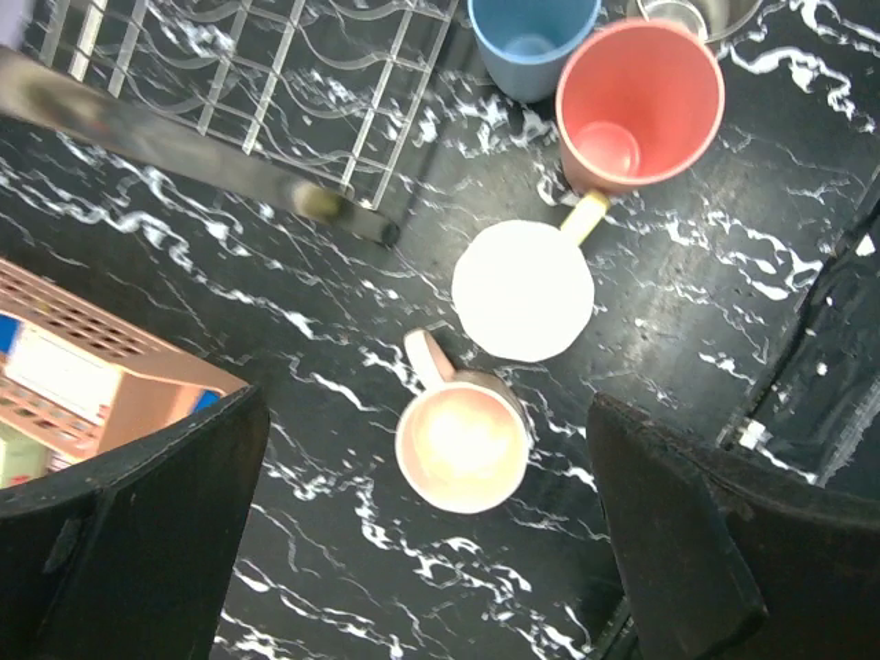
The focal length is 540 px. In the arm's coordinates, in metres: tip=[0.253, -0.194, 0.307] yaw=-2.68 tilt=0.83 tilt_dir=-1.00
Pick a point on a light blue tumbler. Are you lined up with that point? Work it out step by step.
Light blue tumbler: at (527, 37)
Going straight down, the gripper lands at: (472, 340)
Error right in the image ~ 0.040 m
Error up in the image ~ 0.228 m
Image right, in the arm's axes = (cos(yaw), sin(yaw)) = (cos(-2.68), sin(-2.68)) = (-0.895, -0.445)
Image up, in the arm's axes = (-sin(yaw), cos(yaw)) = (0.445, -0.895)
Move = error right * image right + error up * image up = 0.040 * (-0.895, -0.445) + 0.228 * (0.445, -0.895) = (0.066, -0.222) m
Goal = tip + move = (0.253, -0.194) + (0.066, -0.222) = (0.319, -0.416) m
Distance to move = sqrt(0.066**2 + (-0.222)**2) = 0.232 m
Lined up (within 0.02 m)? 0.232 >= 0.02, so no
